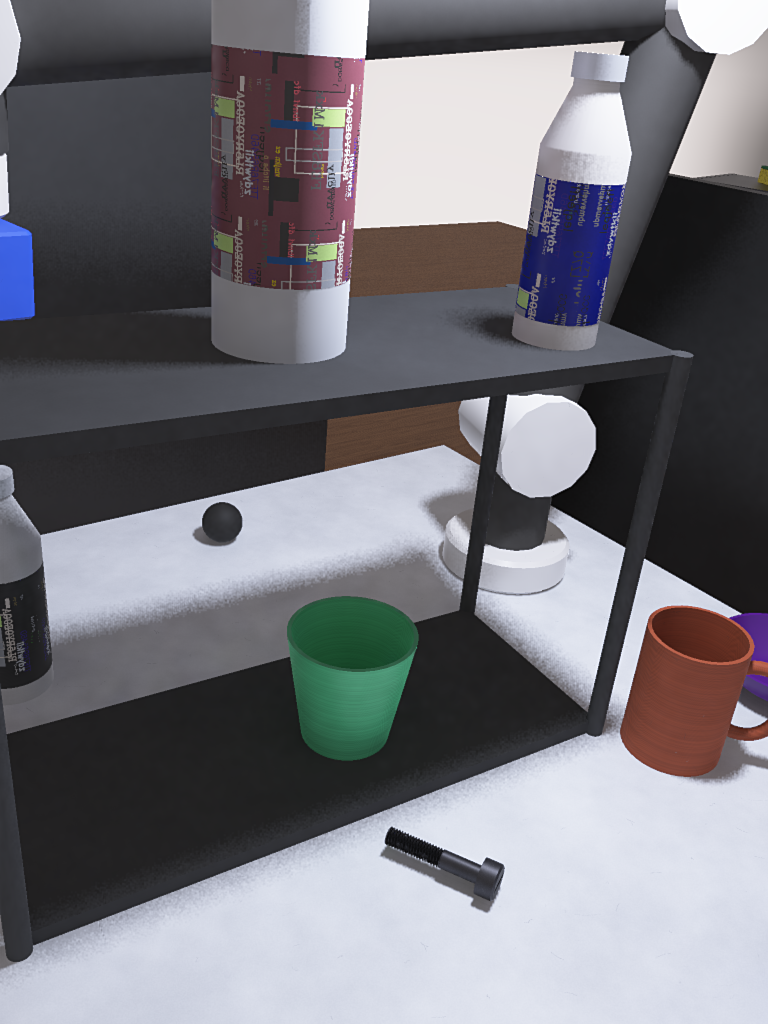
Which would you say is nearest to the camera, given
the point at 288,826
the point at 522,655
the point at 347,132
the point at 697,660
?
the point at 347,132

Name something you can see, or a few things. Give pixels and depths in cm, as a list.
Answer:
- bottle [575, 210]: 53.4 cm
- cup [345, 696]: 61.6 cm

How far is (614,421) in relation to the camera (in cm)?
120.4

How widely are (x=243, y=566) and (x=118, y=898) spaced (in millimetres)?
396

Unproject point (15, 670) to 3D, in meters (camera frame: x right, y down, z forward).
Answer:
(-0.266, 0.115, 0.681)

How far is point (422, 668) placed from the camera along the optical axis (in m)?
0.756

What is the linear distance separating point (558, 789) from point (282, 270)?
0.405 metres

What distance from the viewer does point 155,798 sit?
608mm

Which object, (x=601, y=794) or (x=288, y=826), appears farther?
(x=601, y=794)

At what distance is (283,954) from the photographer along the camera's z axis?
0.527 meters

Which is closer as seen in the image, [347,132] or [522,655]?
[347,132]

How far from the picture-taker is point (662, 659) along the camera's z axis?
2.156 feet

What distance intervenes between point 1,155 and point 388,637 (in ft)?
1.388

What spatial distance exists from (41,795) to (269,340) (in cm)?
33.1

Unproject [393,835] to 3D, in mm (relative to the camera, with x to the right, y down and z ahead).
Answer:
(6, 203, 590)

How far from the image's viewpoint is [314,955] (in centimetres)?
52.8

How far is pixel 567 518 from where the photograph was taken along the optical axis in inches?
41.12

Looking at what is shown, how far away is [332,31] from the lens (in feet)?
1.440
